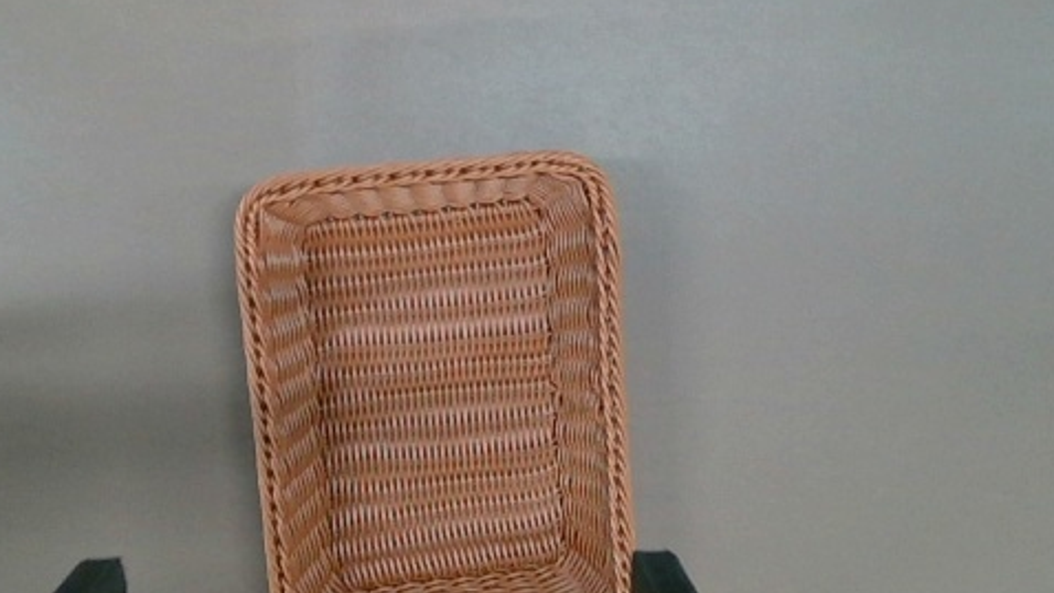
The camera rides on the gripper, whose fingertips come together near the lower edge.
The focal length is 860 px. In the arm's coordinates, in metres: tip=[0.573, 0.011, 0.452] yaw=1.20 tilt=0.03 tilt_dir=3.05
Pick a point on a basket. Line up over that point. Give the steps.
Basket: at (433, 173)
Going straight down, the gripper lands at: (422, 291)
Error right in the picture ~ 0.009 m
Error up in the picture ~ 0.083 m
Picture right, in the arm's axes = (cos(yaw), sin(yaw)) = (cos(1.20), sin(1.20)) = (0.362, 0.932)
Picture up, in the arm's axes = (-sin(yaw), cos(yaw)) = (-0.932, 0.362)
Move = error right * picture right + error up * picture up = 0.009 * (0.362, 0.932) + 0.083 * (-0.932, 0.362) = (-0.074, 0.038) m
Goal = tip + move = (0.573, 0.011) + (-0.074, 0.038) = (0.499, 0.049) m
Length of the move = sqrt((-0.074)**2 + 0.038**2) = 0.083 m
Lined up before the move (within 0.02 m)? 0.083 >= 0.02, so no
